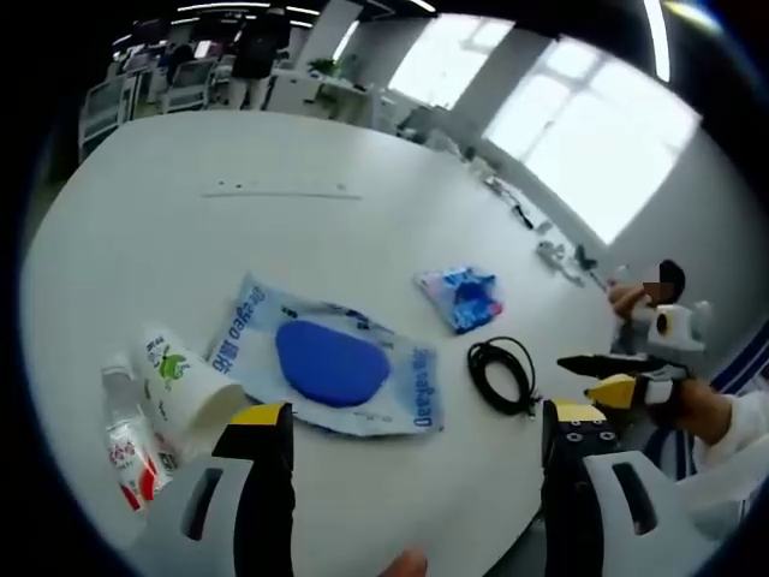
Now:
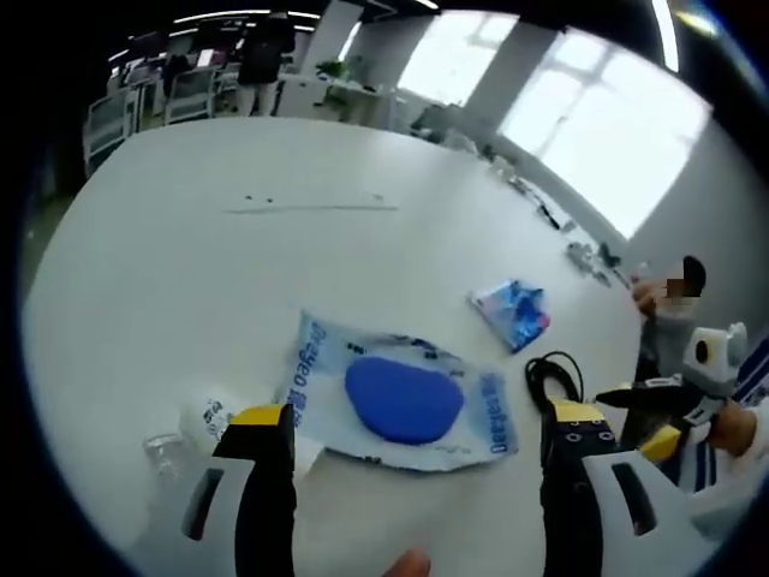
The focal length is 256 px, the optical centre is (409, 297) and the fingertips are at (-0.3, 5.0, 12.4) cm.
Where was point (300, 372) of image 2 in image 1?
[235, 326]
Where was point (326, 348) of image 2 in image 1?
[261, 308]
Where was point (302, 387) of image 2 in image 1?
[235, 340]
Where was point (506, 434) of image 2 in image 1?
[431, 408]
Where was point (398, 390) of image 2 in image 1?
[324, 352]
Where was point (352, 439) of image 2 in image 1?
[275, 392]
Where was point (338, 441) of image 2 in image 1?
[261, 392]
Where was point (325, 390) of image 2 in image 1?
[256, 345]
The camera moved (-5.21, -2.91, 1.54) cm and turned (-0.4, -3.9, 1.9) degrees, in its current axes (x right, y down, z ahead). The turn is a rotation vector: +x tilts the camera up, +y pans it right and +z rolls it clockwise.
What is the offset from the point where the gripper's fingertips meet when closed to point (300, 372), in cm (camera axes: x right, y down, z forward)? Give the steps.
Same point in image 1: (235, 326)
Lens distortion: significant, but it mostly cancels in the depth
With the camera's turn undone = (235, 326) rotated by (0.4, 3.9, -1.9) degrees = (260, 328)
Disparity in y = 328 - 372 = -44 px
Pixels from centre = 328 - 297 = 31 px
Depth = (focal length * move down - pixels from centre * move ahead) / disparity = (256 * (-2.91) - 31 * 1.54) / (-44) = (-744.96 - 47.74) / (-44) = -792.7 / (-44) = 18.0 cm
Right of the camera ≈ -8.5 cm
Down from the camera ≈ 5.9 cm
Offset = (right, down, depth) - fingertips = (-8.5, 5.9, 18.0) - (-0.3, 5.0, 12.4) = (-8.2, 0.9, 5.6) cm
Would closing now pinch that exact spot? no
